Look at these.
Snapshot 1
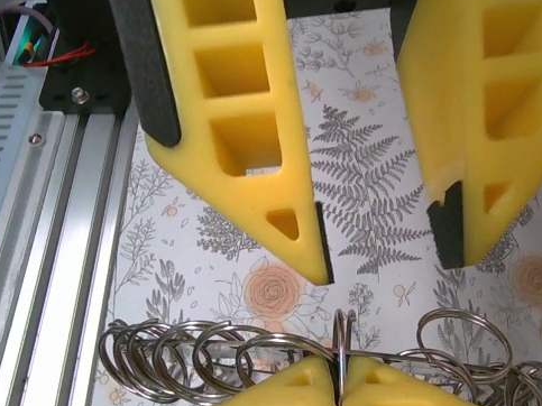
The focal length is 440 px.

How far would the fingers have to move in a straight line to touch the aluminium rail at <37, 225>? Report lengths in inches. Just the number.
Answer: 12.7
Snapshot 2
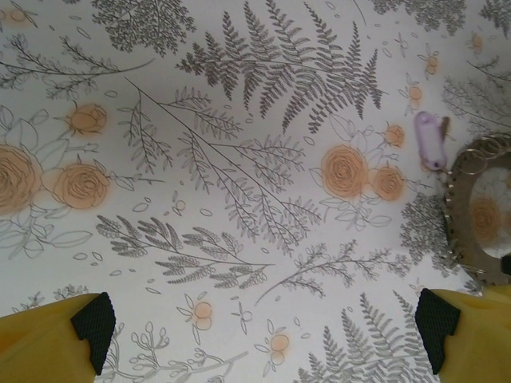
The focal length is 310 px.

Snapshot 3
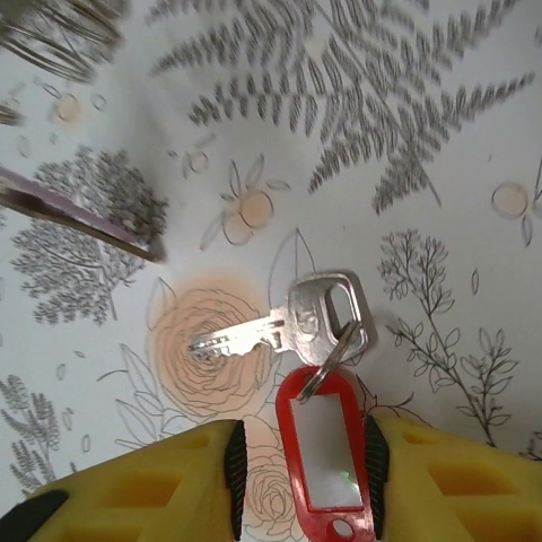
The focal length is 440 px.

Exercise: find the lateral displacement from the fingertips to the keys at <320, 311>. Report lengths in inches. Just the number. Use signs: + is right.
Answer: +0.2
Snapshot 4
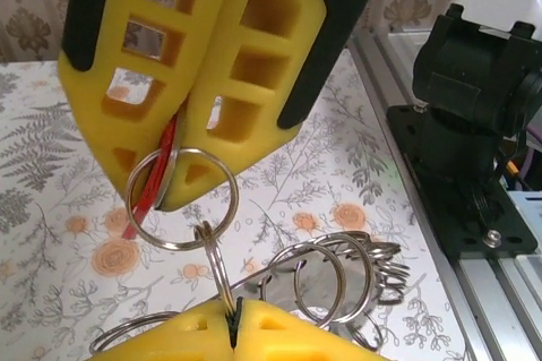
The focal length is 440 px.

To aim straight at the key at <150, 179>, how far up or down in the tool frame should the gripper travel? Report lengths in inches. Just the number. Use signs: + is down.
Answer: -1.1
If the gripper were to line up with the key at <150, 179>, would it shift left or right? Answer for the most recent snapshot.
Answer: left
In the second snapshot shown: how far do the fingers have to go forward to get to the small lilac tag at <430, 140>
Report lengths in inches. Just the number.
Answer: 7.3
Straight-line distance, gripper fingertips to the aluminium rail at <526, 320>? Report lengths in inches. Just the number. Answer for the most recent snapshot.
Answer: 12.0
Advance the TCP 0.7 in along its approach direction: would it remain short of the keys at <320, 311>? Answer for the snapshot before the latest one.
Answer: yep
